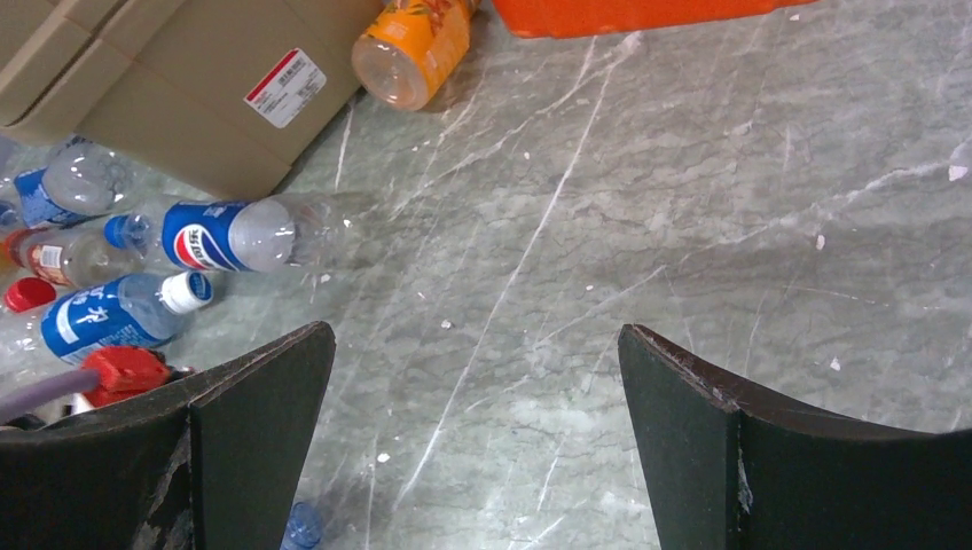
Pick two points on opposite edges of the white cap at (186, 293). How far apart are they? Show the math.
True size ~ 3.0 cm
Edges: (180, 274), (192, 310)
Apparent size = sqrt((192 - 180)**2 + (310 - 274)**2) = 38 px
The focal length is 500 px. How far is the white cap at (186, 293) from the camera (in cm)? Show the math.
Distance = focal length * true size / apparent size = 500 * 3.0 / 38 = 39.5 cm
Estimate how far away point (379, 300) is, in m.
0.359
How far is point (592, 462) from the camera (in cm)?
27.9
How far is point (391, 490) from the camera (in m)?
0.314
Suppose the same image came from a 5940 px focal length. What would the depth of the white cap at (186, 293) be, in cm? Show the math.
Distance = focal length * true size / apparent size = 5940 * 3.0 / 38 = 468.9 cm
